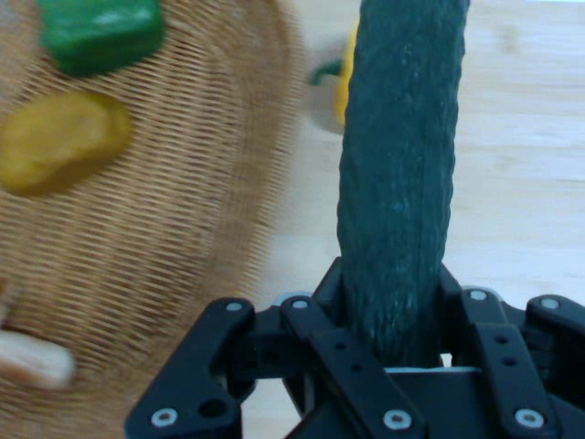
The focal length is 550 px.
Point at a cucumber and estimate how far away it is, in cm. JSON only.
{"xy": [397, 174], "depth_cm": 15.9}
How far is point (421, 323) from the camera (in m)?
0.159
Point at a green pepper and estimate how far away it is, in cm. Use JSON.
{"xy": [101, 31], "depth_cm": 35.7}
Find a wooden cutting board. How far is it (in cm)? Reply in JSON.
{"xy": [520, 147], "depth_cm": 38.5}
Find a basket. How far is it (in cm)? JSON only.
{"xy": [137, 257], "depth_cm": 36.2}
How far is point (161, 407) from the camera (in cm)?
10.4
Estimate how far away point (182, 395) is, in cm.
10.8
